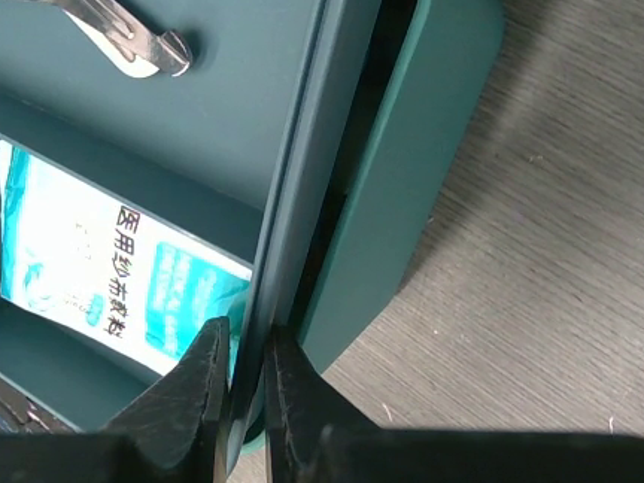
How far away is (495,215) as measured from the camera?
248mm

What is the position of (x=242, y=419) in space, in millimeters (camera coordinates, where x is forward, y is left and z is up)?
(130, 18, -40)

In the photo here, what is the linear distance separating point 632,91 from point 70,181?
0.631 ft

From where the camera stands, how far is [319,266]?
0.141m

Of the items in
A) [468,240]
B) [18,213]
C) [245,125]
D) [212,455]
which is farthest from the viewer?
[468,240]

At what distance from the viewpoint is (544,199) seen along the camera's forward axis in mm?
239

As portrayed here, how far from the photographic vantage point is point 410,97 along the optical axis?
0.140 m

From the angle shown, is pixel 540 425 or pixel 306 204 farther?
pixel 540 425

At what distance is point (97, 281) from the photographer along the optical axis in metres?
0.166

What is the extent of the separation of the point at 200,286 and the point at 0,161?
7.9 centimetres

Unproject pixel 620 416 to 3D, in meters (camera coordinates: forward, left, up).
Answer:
(0.245, -0.119, -0.071)

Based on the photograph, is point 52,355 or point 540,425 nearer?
point 52,355

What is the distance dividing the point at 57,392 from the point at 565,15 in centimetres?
21.8

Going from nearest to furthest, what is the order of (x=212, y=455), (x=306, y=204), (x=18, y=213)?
(x=212, y=455) → (x=306, y=204) → (x=18, y=213)

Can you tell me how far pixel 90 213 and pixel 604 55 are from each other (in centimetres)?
18.4

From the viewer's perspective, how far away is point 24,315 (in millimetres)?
192

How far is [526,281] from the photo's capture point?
0.249 m

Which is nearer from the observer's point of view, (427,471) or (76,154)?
(427,471)

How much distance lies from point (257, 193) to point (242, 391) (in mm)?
50

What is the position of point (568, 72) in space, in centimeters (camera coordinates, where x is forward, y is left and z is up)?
(22.6, -8.9, 6.1)

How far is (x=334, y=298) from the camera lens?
15.3cm

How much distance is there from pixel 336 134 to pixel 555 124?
0.472ft

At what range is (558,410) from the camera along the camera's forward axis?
0.255 m
